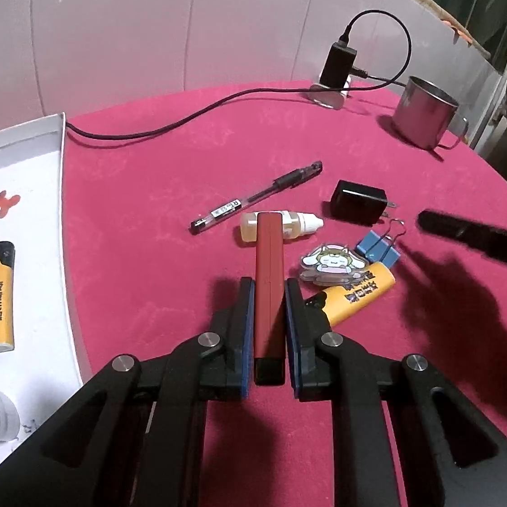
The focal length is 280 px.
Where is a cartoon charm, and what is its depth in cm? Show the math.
Pixel: (332, 264)
Opposite edges: (334, 244), (334, 285)
Apparent size = 285 - 244 = 41 px
Physical size ≈ 2.8 cm
Distance = focal length * physical size / apparent size = 280 * 2.8 / 41 = 19.1 cm
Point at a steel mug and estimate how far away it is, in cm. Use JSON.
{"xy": [424, 113], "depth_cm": 33.2}
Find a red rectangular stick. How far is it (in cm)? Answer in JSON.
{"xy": [269, 282], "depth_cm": 11.3}
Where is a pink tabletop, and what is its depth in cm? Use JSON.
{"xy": [162, 178], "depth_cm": 22.5}
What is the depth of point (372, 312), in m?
0.177
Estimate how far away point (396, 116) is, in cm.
37.8
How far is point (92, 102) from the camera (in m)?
0.273
